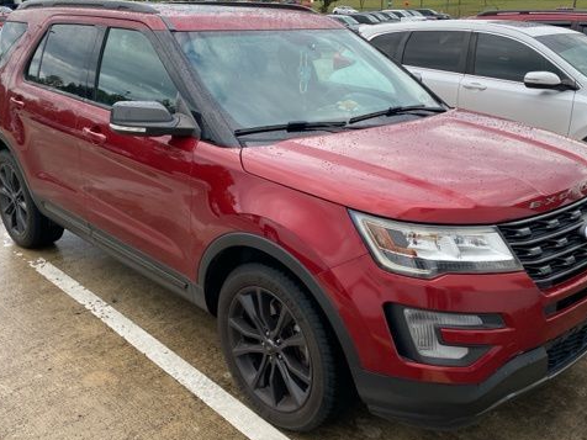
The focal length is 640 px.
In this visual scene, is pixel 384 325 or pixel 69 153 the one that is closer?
pixel 384 325

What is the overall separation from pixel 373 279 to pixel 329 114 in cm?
121

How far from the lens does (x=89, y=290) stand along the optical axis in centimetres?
432

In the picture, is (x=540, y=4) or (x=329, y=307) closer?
(x=329, y=307)

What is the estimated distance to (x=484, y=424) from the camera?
2.88 meters

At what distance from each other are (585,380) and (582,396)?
0.15 meters

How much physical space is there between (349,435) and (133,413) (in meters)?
1.01

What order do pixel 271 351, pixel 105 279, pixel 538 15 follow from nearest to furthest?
pixel 271 351 < pixel 105 279 < pixel 538 15

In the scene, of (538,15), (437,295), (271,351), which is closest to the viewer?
(437,295)

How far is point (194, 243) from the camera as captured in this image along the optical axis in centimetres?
303

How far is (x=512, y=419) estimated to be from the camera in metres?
2.90

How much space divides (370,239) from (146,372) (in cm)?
166

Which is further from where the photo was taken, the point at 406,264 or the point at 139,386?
the point at 139,386

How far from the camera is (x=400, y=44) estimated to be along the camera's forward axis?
274 inches

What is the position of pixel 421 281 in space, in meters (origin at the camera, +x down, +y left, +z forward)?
(0.21, -0.44, 2.20)

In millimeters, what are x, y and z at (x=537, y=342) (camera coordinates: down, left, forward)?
(446, -890, 2307)

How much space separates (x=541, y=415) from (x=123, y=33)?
289cm

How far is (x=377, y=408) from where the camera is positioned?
2.40 metres

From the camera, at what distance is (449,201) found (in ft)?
7.46

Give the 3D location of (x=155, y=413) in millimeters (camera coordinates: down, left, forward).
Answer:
(899, 637, 3015)

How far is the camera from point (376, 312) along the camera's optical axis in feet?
7.41

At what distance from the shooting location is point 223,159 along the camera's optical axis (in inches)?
110

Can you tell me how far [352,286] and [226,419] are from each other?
1.08 meters
